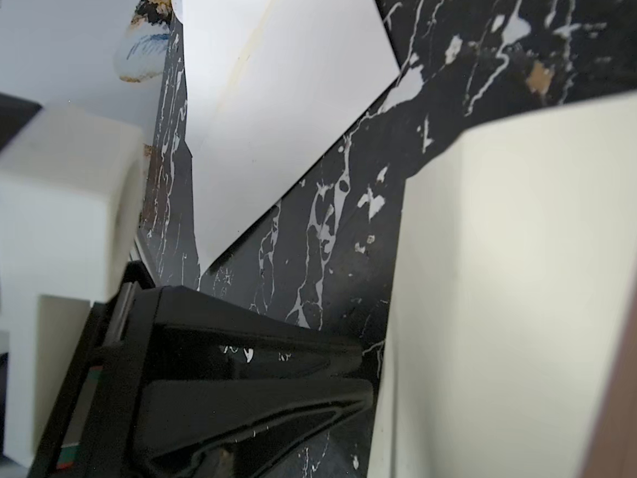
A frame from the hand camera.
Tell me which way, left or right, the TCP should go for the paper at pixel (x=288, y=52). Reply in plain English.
With the gripper as reference, the paper at pixel (x=288, y=52) sits to the left.
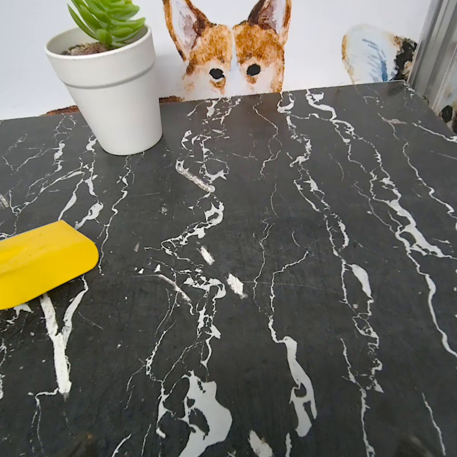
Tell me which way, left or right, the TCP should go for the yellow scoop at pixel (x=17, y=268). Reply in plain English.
With the gripper as reference, the yellow scoop at pixel (x=17, y=268) sits to the left.
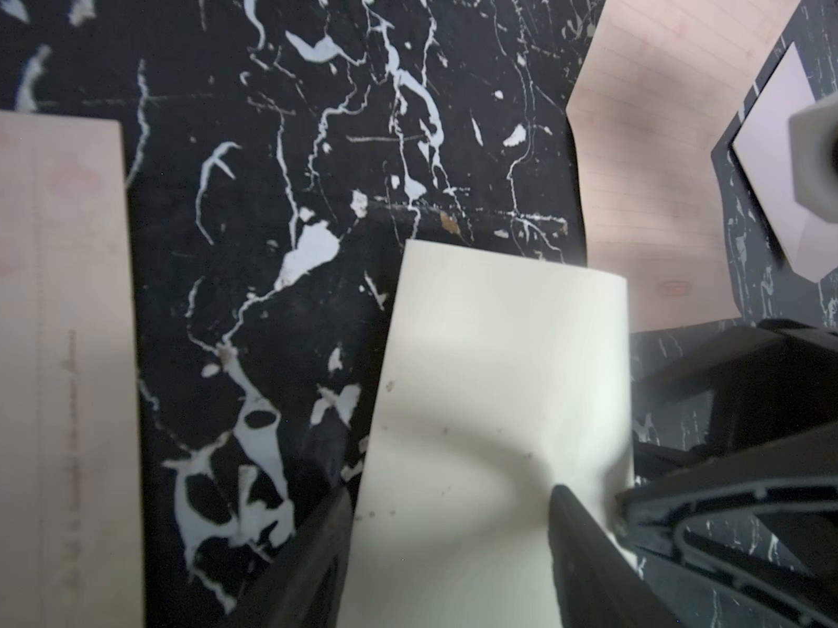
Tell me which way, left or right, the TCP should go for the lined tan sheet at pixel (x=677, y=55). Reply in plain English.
With the gripper as reference, the lined tan sheet at pixel (x=677, y=55) sits to the right.
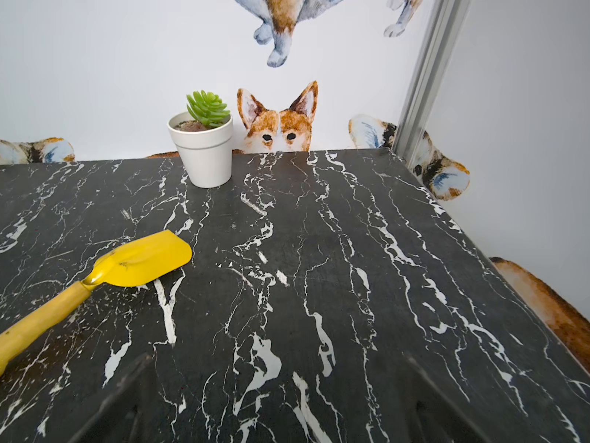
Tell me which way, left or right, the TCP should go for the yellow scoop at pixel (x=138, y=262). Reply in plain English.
With the gripper as reference, the yellow scoop at pixel (x=138, y=262) sits to the left.
